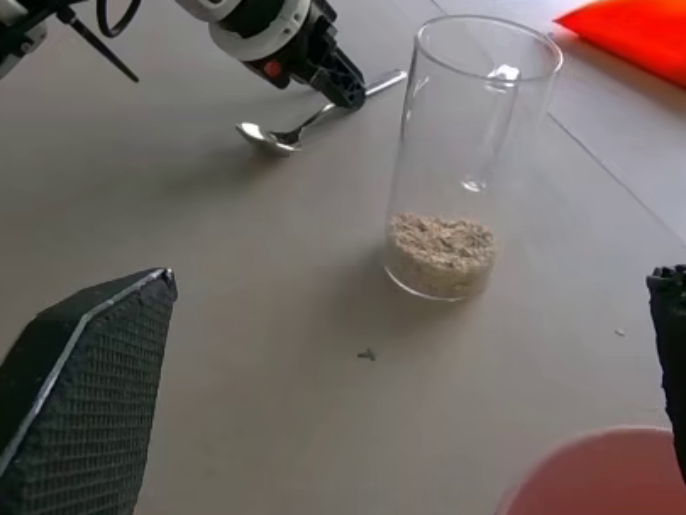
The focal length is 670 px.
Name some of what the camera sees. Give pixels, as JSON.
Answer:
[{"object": "glass mug", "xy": [468, 155]}]

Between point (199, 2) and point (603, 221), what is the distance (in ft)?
0.86

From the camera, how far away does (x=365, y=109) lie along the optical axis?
48.1 cm

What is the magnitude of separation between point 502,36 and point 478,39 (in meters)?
0.01

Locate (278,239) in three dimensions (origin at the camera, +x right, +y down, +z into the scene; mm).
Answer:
(-35, -10, 376)

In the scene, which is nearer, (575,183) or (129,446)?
(129,446)

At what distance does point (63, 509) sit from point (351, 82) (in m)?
0.42

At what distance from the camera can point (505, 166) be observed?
0.31m

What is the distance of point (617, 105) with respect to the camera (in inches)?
20.48

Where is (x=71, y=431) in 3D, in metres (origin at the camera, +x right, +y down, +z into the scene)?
(-0.027, 0.017, 0.068)

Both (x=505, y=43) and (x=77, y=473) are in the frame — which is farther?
(x=505, y=43)

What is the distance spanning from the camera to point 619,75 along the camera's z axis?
558 millimetres

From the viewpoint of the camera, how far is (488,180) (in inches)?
12.29

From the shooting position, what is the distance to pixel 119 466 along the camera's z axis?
0.08m

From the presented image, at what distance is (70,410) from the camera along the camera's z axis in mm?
68

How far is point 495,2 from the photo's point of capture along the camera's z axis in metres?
0.65

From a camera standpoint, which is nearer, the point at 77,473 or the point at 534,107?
the point at 77,473

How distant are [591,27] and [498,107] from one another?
35.8 cm
